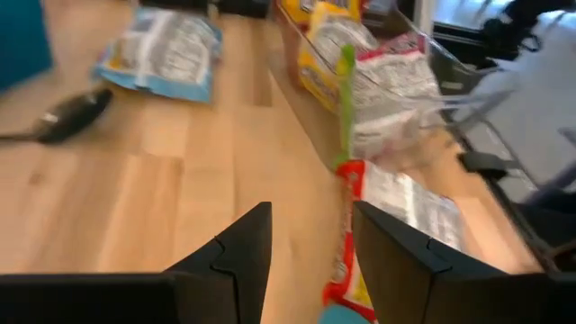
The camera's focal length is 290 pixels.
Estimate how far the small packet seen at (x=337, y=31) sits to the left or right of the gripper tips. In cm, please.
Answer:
right: 3.8
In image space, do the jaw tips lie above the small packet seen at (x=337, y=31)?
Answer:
No
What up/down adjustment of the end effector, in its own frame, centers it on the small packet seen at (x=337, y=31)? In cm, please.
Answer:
up: 8.3
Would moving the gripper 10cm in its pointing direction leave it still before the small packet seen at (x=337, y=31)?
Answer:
Yes
